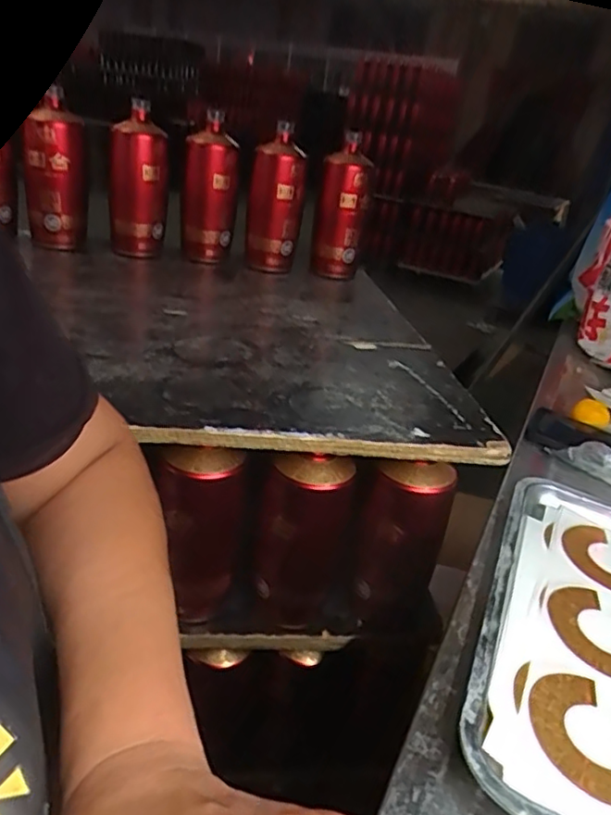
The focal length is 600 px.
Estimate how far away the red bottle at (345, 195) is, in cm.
95.6
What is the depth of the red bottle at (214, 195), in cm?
91.9
